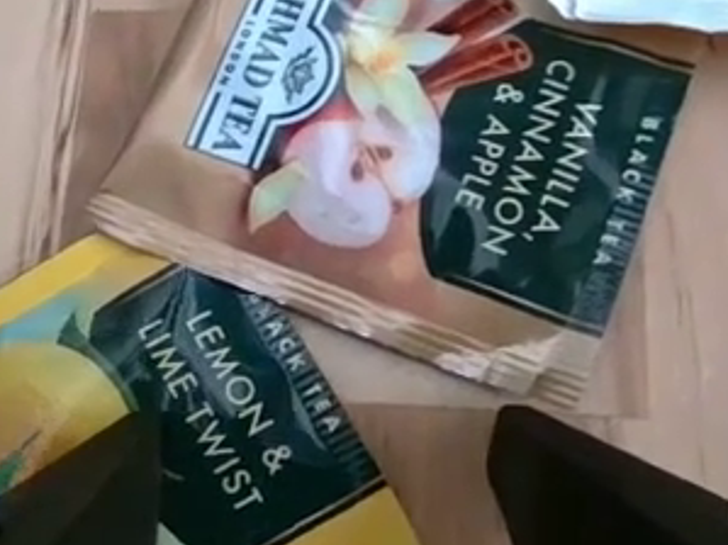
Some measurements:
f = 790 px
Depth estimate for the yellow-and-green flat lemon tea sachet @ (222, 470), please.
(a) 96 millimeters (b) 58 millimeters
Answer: a
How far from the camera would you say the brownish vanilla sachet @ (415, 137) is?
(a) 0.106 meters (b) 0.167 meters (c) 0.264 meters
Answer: a
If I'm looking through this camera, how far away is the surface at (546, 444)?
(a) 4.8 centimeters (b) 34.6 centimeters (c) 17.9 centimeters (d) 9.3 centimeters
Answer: d
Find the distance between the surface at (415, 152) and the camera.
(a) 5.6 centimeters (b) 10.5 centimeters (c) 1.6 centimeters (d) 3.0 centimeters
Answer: b
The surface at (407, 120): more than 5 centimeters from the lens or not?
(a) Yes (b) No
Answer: a
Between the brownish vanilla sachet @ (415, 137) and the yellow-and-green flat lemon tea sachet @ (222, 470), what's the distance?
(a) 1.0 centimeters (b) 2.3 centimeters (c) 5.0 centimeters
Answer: c
